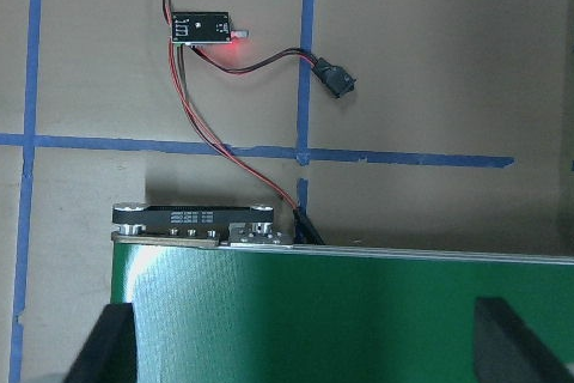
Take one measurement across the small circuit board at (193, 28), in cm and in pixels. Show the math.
Real size ≈ 5.2 cm
Edges: (171, 28), (232, 28)
Size in pixels = 232 - 171 = 61 px
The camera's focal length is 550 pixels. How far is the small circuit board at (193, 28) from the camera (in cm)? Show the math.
Depth = focal length × real size / size in pixels = 550 × 5.2 / 61 = 46.9 cm
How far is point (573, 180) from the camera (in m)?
0.488
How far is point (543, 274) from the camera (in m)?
0.410
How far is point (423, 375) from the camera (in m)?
0.408
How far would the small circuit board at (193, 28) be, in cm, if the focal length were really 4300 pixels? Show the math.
Depth = focal length × real size / size in pixels = 4300 × 5.2 / 61 = 366.6 cm
